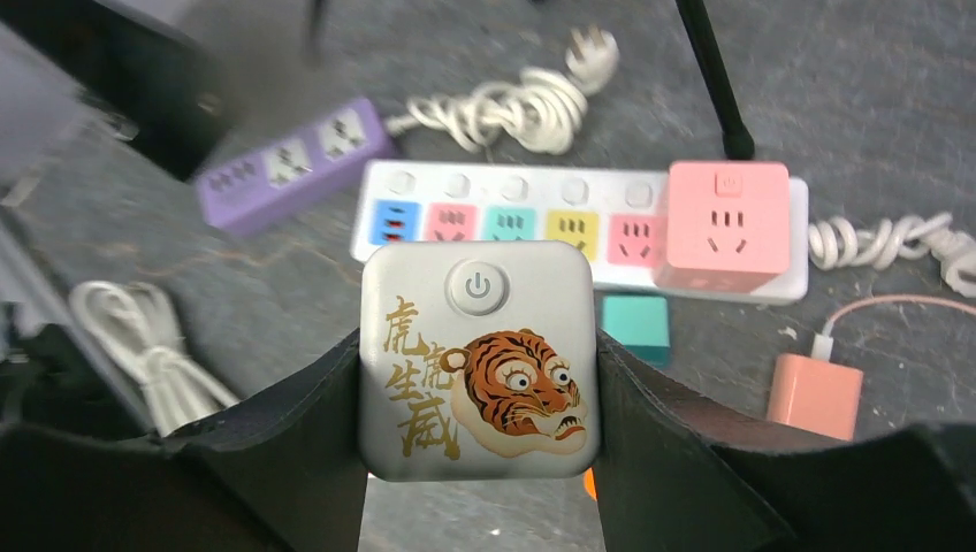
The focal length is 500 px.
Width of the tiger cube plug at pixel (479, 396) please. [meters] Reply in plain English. Approximately 0.054 meters.
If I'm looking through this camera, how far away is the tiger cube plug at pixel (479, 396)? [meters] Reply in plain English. Its depth is about 0.111 meters.
